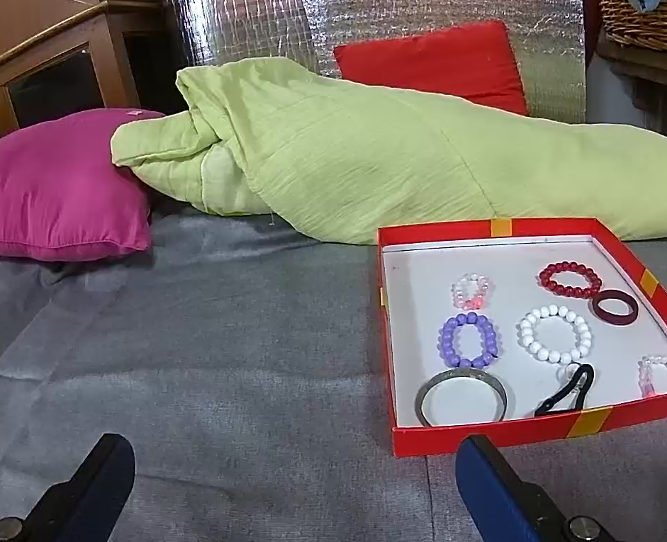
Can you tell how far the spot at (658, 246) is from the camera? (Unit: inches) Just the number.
17.2
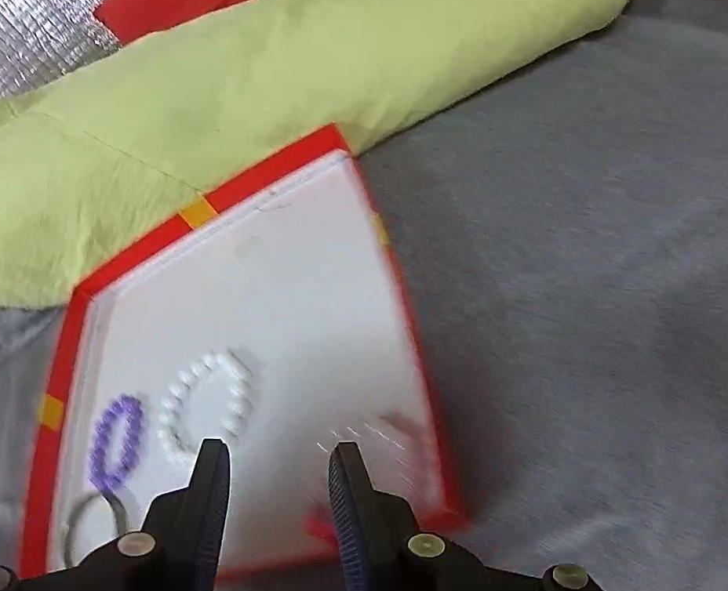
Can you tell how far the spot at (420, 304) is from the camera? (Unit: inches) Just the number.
9.3
